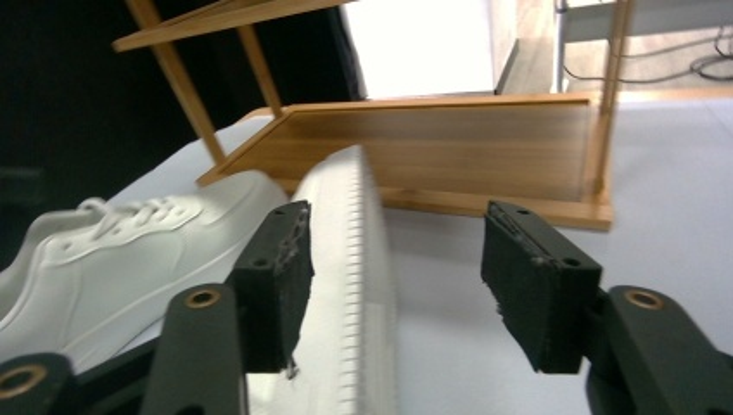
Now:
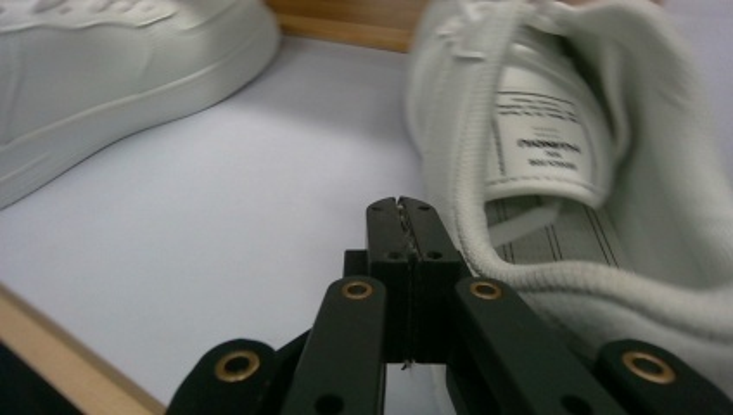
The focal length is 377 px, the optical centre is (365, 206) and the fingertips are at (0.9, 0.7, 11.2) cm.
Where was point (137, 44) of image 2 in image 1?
[172, 243]
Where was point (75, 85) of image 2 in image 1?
[121, 288]
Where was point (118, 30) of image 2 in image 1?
[157, 236]
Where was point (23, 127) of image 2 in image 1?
[78, 330]
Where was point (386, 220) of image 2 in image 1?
out of view
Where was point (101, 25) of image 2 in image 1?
[143, 236]
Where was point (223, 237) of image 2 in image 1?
out of view
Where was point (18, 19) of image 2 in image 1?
[81, 248]
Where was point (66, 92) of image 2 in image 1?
[114, 295]
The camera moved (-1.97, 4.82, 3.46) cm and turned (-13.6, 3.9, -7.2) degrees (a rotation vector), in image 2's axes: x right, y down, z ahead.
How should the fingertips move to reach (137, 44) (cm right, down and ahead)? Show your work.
Match in image 1: (172, 243)
Lens distortion: small
Without the rotation = (172, 243) rotated by (13.6, -3.9, 7.2) degrees = (138, 125)
Parallax in y = 125 - 44 = 81 px
Pixels from centre = 125 - 206 = -81 px
Depth = (focal length · move down - pixels from centre · move ahead) / parallax = (377 · 4.82 - (-81) · 3.46) / 81 = (1817.14 - (-280.26)) / 81 = 2097.4 / 81 = 25.9 cm
Right of the camera ≈ -15.9 cm
Down from the camera ≈ -11.3 cm
Offset = (right, down, depth) - fingertips = (-15.9, -11.3, 25.9) - (0.9, 0.7, 11.2) = (-16.8, -12.0, 14.7) cm
Is that point where the fingertips would close? no
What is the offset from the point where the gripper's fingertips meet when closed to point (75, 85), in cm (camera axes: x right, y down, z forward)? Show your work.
Match in image 1: (121, 288)
Lens distortion: small
Without the rotation = (121, 288) rotated by (13.6, -3.9, 7.2) degrees = (84, 165)
Parallax in y = 165 - 85 = 80 px
Pixels from centre = 165 - 206 = -41 px
Depth = (focal length · move down - pixels from centre · move ahead) / parallax = (377 · 4.82 - (-41) · 3.46) / 80 = (1817.14 - (-141.86)) / 80 = 1959 / 80 = 24.5 cm
Right of the camera ≈ -19.1 cm
Down from the camera ≈ -8.0 cm
Offset = (right, down, depth) - fingertips = (-19.1, -8.0, 24.5) - (0.9, 0.7, 11.2) = (-20.0, -8.7, 13.3) cm
Is that point where the fingertips would close? no
